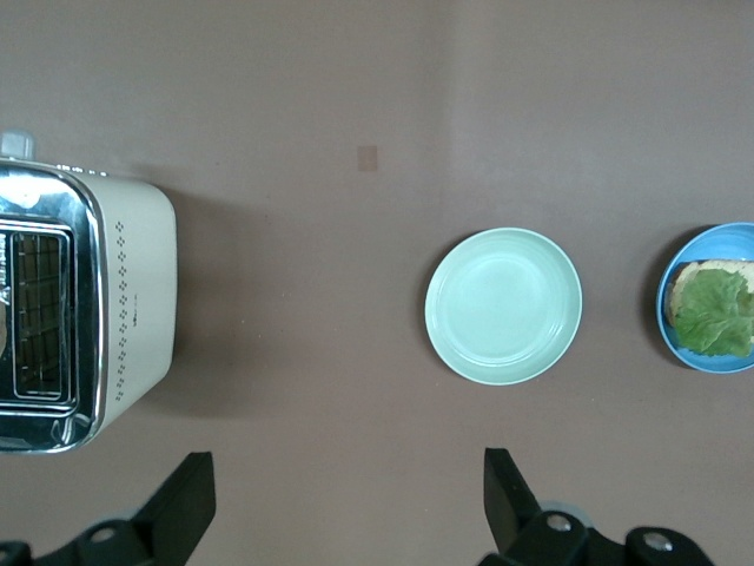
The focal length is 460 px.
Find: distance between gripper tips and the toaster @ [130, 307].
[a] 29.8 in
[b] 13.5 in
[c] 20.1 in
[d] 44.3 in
[b]
